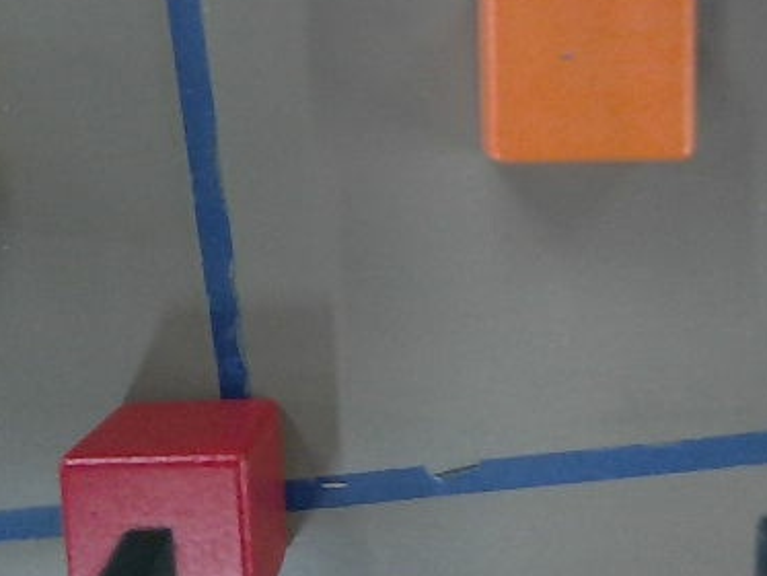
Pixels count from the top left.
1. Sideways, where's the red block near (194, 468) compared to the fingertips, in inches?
left 2.4 inches
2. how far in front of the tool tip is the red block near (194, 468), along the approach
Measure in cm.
8.0 centimetres
